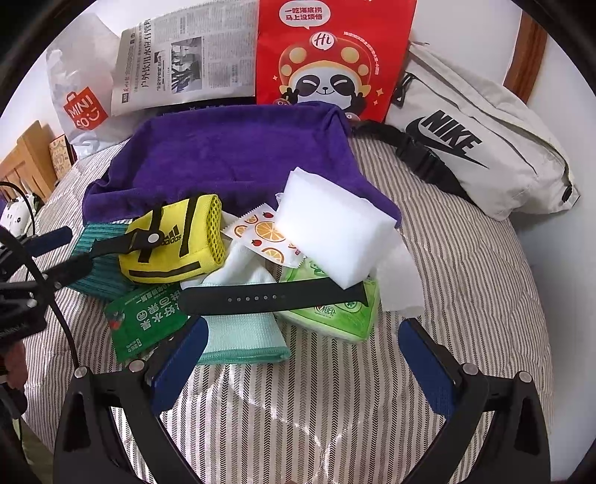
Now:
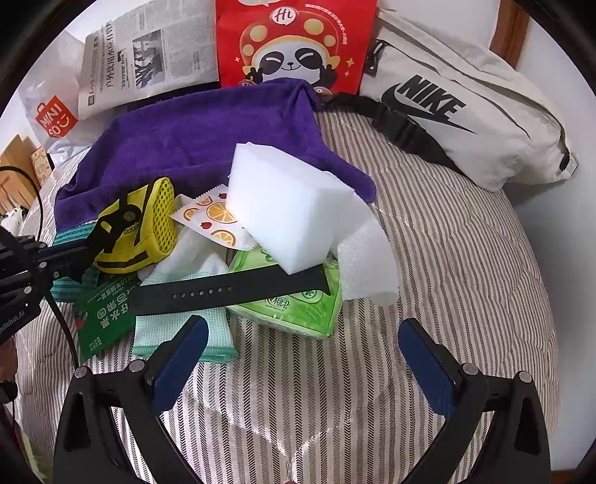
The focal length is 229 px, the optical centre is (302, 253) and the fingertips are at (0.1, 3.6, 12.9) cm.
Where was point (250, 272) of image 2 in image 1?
[301, 283]
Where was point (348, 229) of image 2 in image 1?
[386, 252]
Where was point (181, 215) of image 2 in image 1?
[232, 231]
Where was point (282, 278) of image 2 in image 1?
[329, 290]
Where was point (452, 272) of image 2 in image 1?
[461, 292]
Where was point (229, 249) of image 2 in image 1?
[276, 265]
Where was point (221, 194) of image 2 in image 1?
[265, 213]
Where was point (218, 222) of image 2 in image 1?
[267, 240]
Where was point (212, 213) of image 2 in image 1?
[260, 231]
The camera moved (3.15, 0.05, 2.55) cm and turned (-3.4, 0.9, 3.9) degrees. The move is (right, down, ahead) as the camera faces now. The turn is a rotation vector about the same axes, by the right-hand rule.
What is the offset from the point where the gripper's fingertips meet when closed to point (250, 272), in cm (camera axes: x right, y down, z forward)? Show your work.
Same point in image 1: (301, 283)
Lens distortion: small
Corrected for the turn = (301, 283) rotated by (3.4, -0.9, -3.9) degrees = (299, 269)
Disparity in x = 299 - 250 = 49 px
Pixels from centre = 299 - 302 = -3 px
Depth = (focal length × move right - pixels from centre × move ahead) / disparity = (229 × 3.15 - (-3) × 2.55) / 49 = (721.35 - (-7.65)) / 49 = 729 / 49 = 14.9 cm
Right of the camera = (x - centre x) × depth / focal length = (250 - 302) × 14.9 / 229 = -3.4 cm
Down from the camera = (y - centre y) × depth / focal length = (272 - 253) × 14.9 / 229 = 1.2 cm
From the fingertips = (right, down, depth) - fingertips = (-3.4, 1.2, 14.9) - (0.1, 3.6, 12.9) = (-3.5, -2.4, 2.0) cm
Between the fingers? no
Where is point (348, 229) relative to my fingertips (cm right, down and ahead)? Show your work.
Same point in image 1: (386, 252)
Lens distortion: too large to triangulate
Estimated depth ≈ 13.6 cm
Right of the camera = (x - centre x) × depth / focal length = (348 - 302) × 13.6 / 229 = 2.7 cm
Down from the camera = (y - centre y) × depth / focal length = (229 - 253) × 13.6 / 229 = -1.4 cm
From the fingertips = (right, down, depth) - fingertips = (2.7, -1.4, 13.6) - (0.1, 3.6, 12.9) = (2.6, -5.0, 0.7) cm
Between the fingers? no
